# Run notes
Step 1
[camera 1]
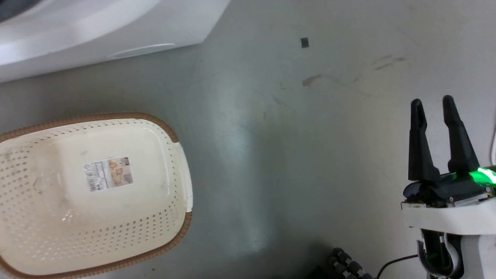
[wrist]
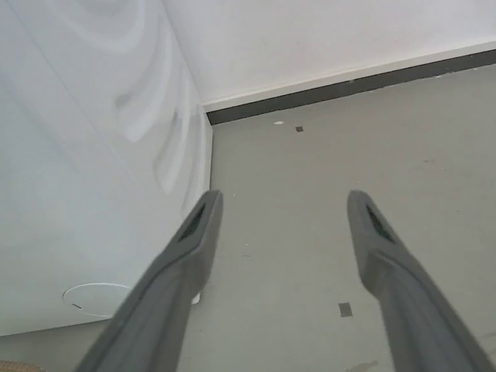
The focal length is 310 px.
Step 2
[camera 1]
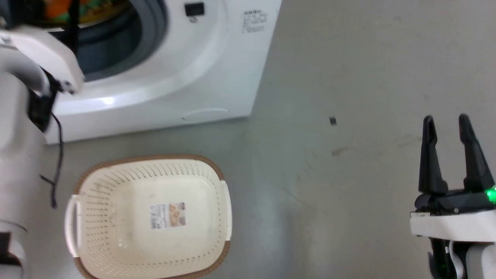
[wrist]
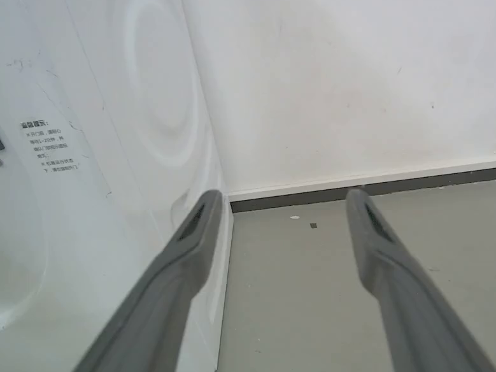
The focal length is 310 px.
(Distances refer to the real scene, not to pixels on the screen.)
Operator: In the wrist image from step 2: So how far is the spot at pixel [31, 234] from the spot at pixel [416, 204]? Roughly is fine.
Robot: about 84 centimetres
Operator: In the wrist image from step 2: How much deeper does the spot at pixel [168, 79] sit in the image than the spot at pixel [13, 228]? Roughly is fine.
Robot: about 15 centimetres
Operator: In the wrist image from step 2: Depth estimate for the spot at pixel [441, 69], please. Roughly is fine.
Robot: about 70 centimetres
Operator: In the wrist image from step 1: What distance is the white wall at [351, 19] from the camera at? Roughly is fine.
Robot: about 67 centimetres
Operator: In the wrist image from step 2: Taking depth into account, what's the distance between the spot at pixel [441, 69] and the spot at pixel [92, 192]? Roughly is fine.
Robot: about 78 centimetres
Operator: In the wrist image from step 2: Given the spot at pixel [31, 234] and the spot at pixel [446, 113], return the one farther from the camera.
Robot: the spot at pixel [446, 113]
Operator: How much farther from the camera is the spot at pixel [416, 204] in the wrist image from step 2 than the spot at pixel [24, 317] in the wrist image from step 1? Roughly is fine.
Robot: 34 centimetres
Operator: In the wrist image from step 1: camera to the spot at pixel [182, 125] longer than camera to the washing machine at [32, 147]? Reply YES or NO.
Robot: YES
